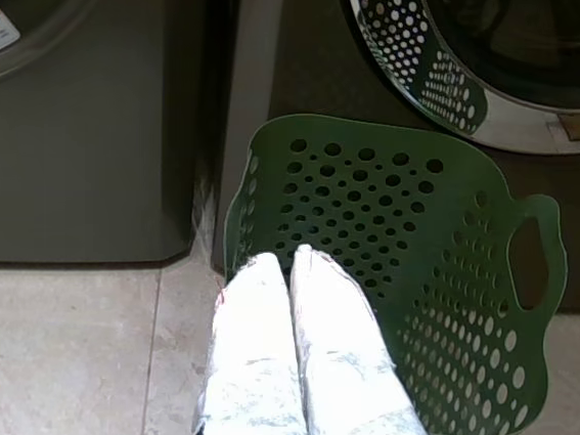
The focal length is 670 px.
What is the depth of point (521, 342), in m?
0.595
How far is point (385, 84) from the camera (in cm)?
69.1
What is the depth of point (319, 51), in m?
0.675
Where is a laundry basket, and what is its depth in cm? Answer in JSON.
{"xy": [377, 192], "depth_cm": 79.0}
